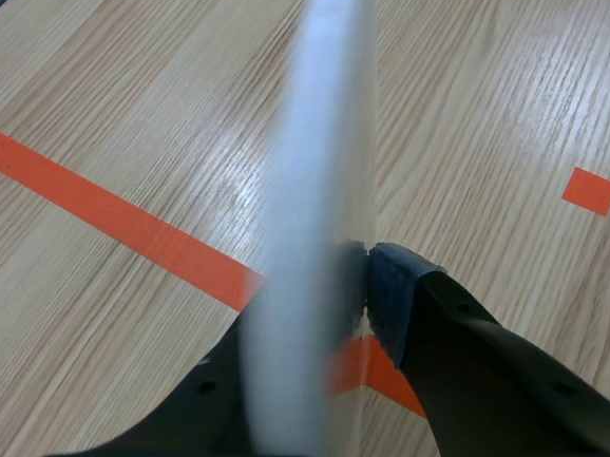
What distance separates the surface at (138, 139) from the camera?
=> approximately 239 mm
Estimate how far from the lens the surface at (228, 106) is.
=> approximately 237 mm
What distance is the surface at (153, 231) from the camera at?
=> approximately 215 mm
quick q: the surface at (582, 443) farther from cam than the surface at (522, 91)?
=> nope
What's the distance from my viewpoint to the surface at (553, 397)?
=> approximately 74 mm
